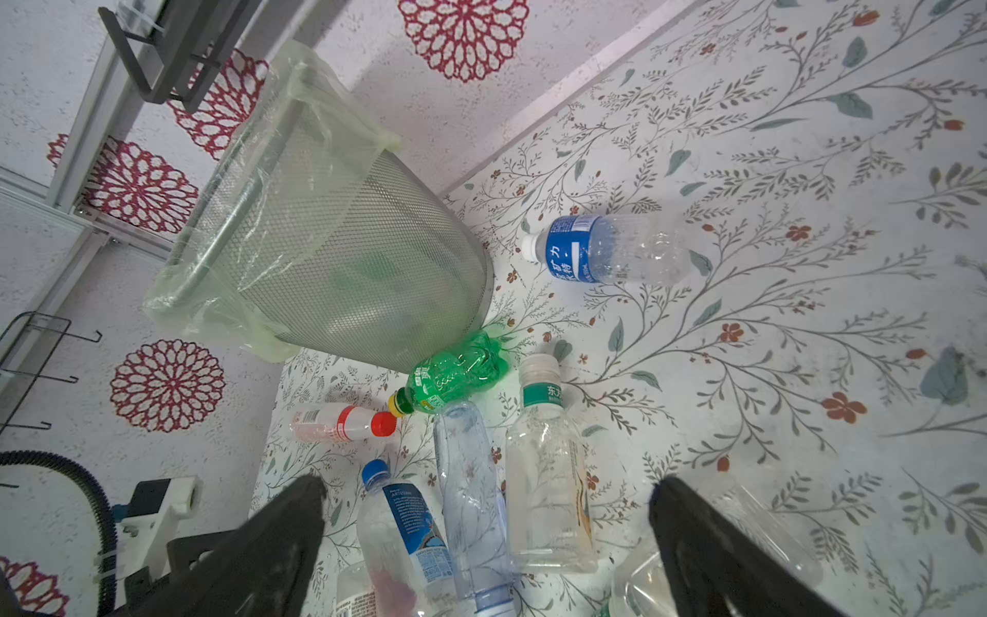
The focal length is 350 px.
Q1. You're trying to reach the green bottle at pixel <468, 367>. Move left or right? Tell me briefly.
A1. Left!

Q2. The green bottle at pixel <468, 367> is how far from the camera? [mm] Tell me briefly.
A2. Maybe 375 millimetres.

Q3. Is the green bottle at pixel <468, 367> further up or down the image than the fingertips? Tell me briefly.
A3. In the image, the green bottle at pixel <468, 367> appears further up.

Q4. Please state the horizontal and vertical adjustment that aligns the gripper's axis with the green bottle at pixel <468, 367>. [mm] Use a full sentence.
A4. It's 26 millimetres left and 138 millimetres down in the gripper's frame.

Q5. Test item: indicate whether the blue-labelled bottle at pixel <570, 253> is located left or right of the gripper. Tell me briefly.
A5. For the blue-labelled bottle at pixel <570, 253>, it's right.

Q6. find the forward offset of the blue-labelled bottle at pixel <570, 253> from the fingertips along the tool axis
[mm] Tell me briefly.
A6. Something like 256 millimetres.

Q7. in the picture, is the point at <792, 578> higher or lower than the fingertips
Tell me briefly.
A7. The point at <792, 578> is lower in the picture.

